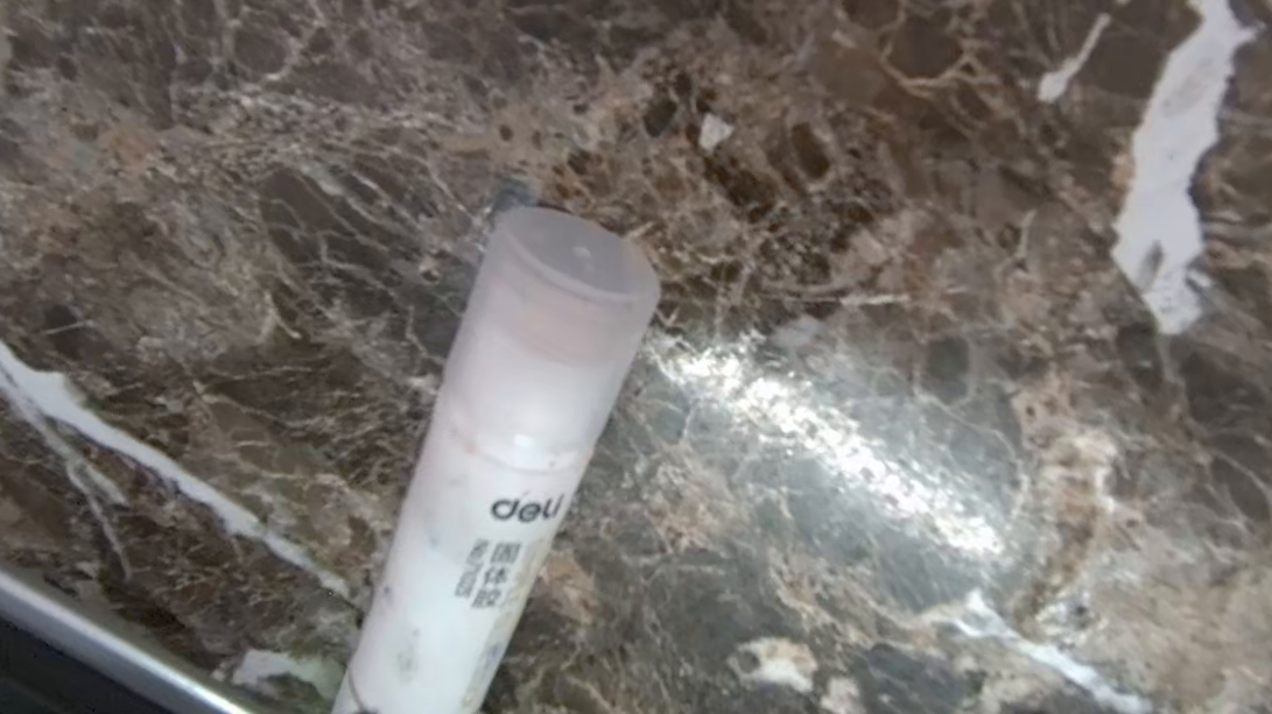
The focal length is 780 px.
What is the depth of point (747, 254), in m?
0.122
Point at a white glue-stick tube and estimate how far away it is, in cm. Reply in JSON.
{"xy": [561, 305], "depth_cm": 10.2}
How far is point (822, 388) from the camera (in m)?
0.128
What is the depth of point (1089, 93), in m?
0.109
